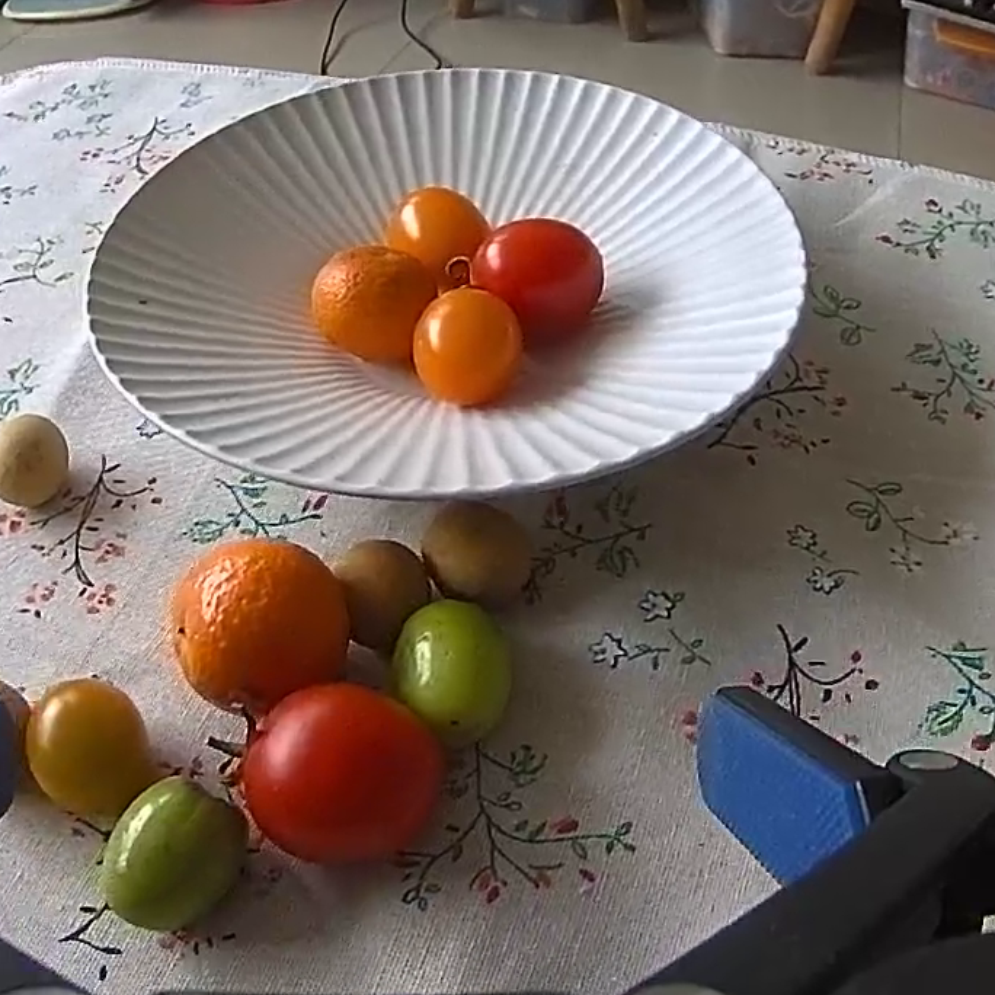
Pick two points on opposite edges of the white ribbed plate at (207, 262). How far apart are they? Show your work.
Real size ≈ 20.5 cm
Edges: (86, 283), (803, 283)
Size in pixels = 803 - 86 = 717 px
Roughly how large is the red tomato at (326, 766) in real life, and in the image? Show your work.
Real size ≈ 3.8 cm
Edges: (264, 726), (422, 829)
Size in pixels = √((422 - 264)² + (829 - 726)²) = 189 px
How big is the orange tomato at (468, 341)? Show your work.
Real size ≈ 3.2 cm
Edges: (440, 399), (492, 295)
Size in pixels = √((492 - 440)² + (399 - 295)²) = 116 px
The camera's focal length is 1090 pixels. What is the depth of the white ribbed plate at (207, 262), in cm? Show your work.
Depth = focal length × real size / size in pixels = 1090 × 20.5 / 717 = 31.2 cm
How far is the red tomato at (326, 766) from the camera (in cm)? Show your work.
Depth = focal length × real size / size in pixels = 1090 × 3.8 / 189 = 21.9 cm
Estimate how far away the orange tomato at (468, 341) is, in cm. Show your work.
Depth = focal length × real size / size in pixels = 1090 × 3.2 / 116 = 30.1 cm
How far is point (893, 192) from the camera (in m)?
0.371
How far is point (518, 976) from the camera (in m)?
0.199
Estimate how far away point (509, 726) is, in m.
0.240
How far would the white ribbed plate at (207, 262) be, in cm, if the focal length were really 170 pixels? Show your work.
Depth = focal length × real size / size in pixels = 170 × 20.5 / 717 = 4.9 cm
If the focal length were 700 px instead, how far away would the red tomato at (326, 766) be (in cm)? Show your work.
Depth = focal length × real size / size in pixels = 700 × 3.8 / 189 = 14.1 cm
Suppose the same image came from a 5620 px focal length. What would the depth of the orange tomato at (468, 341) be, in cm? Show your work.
Depth = focal length × real size / size in pixels = 5620 × 3.2 / 116 = 155.0 cm
